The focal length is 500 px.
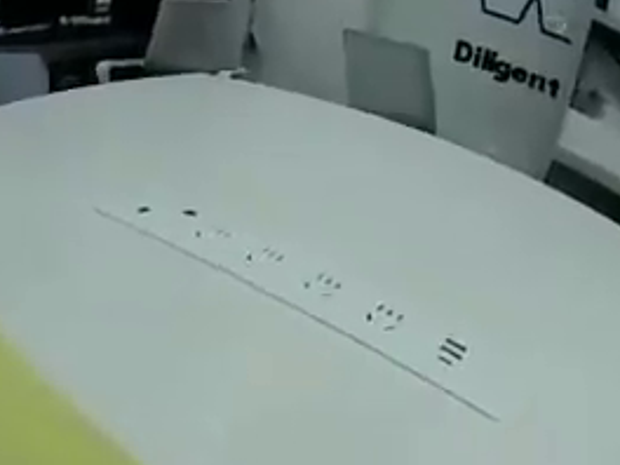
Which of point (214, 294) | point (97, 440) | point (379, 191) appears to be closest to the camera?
point (97, 440)

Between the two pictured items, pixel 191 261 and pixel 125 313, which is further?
pixel 191 261

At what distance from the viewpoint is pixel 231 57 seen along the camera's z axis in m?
2.167

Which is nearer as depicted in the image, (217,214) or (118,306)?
(118,306)

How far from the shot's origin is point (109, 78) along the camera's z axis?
1.976 meters

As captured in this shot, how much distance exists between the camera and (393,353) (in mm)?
252

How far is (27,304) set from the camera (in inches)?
9.00

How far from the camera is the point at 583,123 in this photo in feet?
5.154

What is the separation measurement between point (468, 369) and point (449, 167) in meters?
0.445

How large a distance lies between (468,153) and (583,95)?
1542 millimetres

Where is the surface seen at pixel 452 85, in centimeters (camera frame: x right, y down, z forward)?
(71.4, -75.6, 234.0)

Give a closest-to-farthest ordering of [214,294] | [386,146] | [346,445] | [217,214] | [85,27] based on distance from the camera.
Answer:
[346,445], [214,294], [217,214], [386,146], [85,27]

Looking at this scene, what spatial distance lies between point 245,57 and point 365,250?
7.185 ft

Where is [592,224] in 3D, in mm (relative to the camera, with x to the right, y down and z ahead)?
(410, -41, 641)

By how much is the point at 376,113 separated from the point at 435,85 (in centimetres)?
73.8

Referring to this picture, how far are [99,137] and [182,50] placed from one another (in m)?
1.779

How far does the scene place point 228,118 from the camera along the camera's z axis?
2.151 ft

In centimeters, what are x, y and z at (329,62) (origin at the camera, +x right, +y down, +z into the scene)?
(12.2, -81.7, 227.6)

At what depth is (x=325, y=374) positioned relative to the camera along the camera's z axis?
22.6 centimetres

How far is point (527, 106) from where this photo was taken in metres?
2.195

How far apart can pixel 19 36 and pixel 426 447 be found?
8.562 feet

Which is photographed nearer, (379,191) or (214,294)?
(214,294)

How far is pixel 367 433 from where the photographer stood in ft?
0.646
